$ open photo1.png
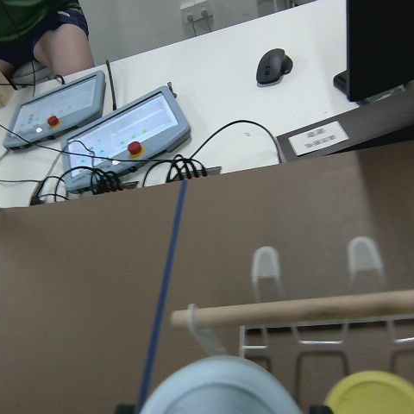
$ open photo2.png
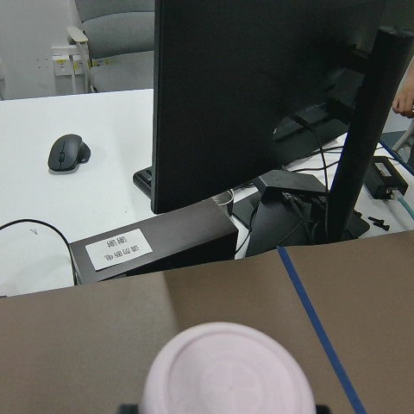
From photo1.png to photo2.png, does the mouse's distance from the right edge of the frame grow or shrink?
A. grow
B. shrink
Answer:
A. grow
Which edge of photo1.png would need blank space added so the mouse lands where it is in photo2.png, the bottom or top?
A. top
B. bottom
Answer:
A. top
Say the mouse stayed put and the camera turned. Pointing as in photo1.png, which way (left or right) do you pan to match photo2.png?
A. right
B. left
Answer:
A. right
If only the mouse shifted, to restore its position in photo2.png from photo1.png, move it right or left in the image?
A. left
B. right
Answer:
A. left
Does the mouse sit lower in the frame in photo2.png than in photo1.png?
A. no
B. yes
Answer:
B. yes
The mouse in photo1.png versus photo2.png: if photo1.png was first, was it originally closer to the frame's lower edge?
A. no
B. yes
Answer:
A. no
